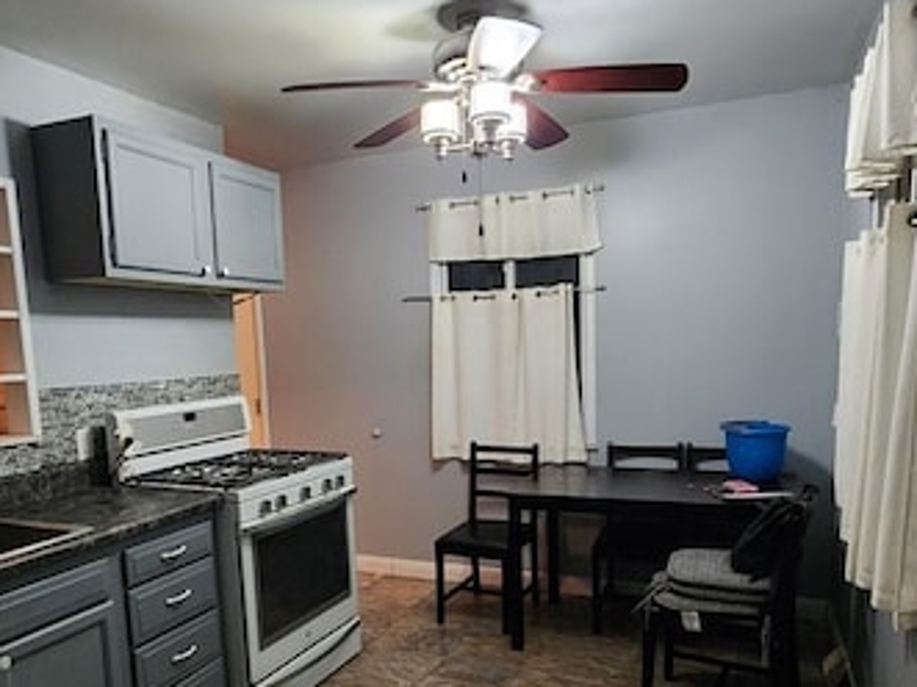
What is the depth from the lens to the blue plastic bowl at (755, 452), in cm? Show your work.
Edge pixels: (720, 428), (790, 428)
Physical size parallel to the image plane ≈ 31.2 cm
Size in the image = 790 - 720 = 70 px
Focal length ≈ 750 px
Depth = focal length * physical size / size in the image = 750 * 31.2 / 70 = 334.3 cm
